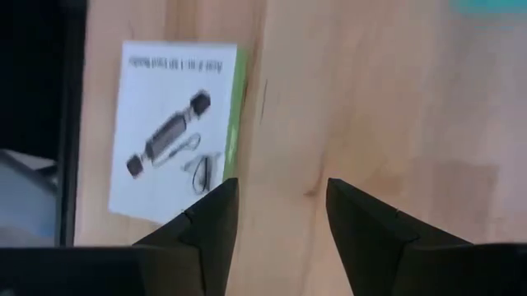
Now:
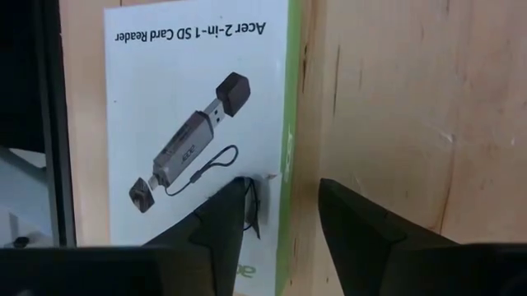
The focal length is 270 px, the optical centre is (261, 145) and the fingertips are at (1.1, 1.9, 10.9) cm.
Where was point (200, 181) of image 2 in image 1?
[175, 157]
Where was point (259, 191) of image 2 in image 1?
[211, 164]
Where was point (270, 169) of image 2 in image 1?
[218, 150]
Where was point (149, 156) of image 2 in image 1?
[143, 138]
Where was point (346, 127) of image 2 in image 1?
[268, 128]
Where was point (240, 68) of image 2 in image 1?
[206, 87]
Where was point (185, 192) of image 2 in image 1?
[165, 164]
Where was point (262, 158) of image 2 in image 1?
[214, 144]
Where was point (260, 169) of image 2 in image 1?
[212, 150]
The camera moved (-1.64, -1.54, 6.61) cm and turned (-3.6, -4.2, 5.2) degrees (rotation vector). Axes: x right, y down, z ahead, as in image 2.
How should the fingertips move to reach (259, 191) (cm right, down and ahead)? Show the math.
Same point in image 1: (211, 164)
Lens distortion: small
With the camera's turn undone = (211, 164) rotated by (3.6, 4.2, -5.2) degrees = (232, 150)
Shift in y = 150 - 191 = -41 px
Pixels from centre = 150 - 145 = 5 px
Depth = (focal length · move down - pixels from centre · move ahead) / shift = (270 · (-1.54) - 5 · 6.61) / (-41) = (-415.8 - 33.05) / (-41) = -448.85 / (-41) = 10.9 cm
Right of the camera = (x - centre x) · depth / focal length = (259 - 261) · 10.9 / 270 = -0.1 cm
Down from the camera = (y - centre y) · depth / focal length = (191 - 145) · 10.9 / 270 = 1.9 cm
Offset = (right, down, depth) - fingertips = (-0.1, 1.9, 10.9) - (1.1, 1.9, 10.9) = (-1.2, 0.0, 0.0) cm
Between the fingers? yes
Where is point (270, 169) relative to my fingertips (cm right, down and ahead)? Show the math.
Same point in image 1: (218, 150)
Lens distortion: small
With the camera's turn undone = (218, 150) rotated by (3.6, 4.2, -5.2) degrees = (238, 136)
Shift in y = 136 - 169 = -33 px
Pixels from centre = 136 - 145 = -9 px
Depth = (focal length · move down - pixels from centre · move ahead) / shift = (270 · (-1.54) - (-9) · 6.61) / (-33) = (-415.8 - (-59.49)) / (-33) = -356.31 / (-33) = 10.8 cm
Right of the camera = (x - centre x) · depth / focal length = (270 - 261) · 10.8 / 270 = 0.4 cm
Down from the camera = (y - centre y) · depth / focal length = (169 - 145) · 10.8 / 270 = 1.0 cm
Offset = (right, down, depth) - fingertips = (0.4, 1.0, 10.8) - (1.1, 1.9, 10.9) = (-0.7, -0.9, -0.1) cm
Between the fingers? yes
